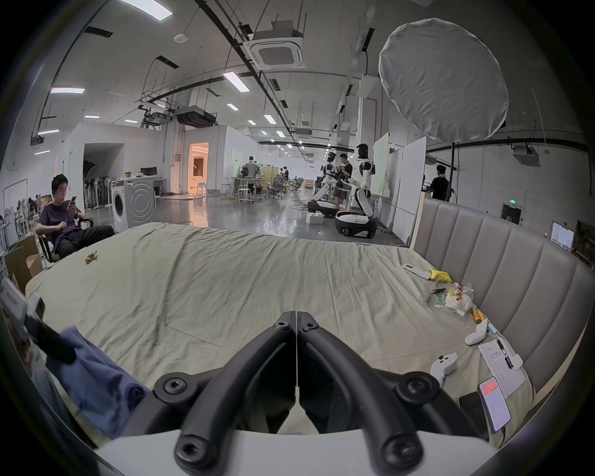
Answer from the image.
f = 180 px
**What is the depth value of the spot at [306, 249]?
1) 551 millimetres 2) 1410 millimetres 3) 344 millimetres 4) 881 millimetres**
4

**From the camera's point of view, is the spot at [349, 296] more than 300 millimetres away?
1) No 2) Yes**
2

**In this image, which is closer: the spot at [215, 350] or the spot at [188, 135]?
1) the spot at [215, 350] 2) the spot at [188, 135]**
1

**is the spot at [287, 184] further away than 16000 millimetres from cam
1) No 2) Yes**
1

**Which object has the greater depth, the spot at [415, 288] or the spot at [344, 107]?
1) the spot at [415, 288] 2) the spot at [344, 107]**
2

